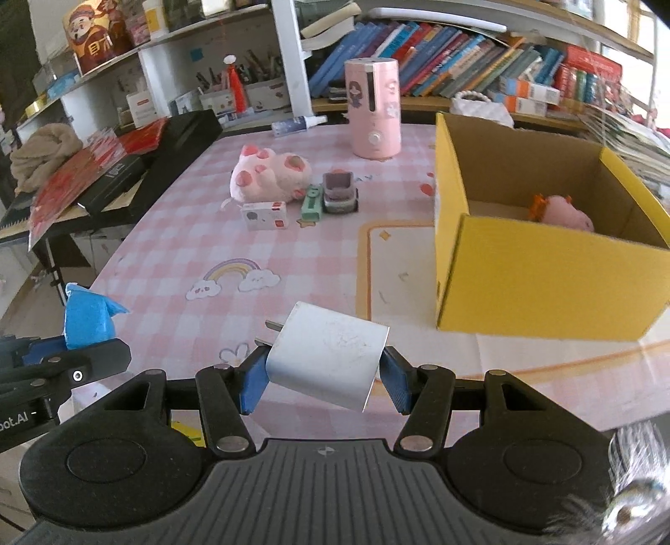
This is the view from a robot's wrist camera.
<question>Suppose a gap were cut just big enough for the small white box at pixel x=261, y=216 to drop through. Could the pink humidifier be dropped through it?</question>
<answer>No.</answer>
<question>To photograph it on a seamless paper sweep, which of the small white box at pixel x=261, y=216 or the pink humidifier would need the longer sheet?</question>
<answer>The pink humidifier.</answer>
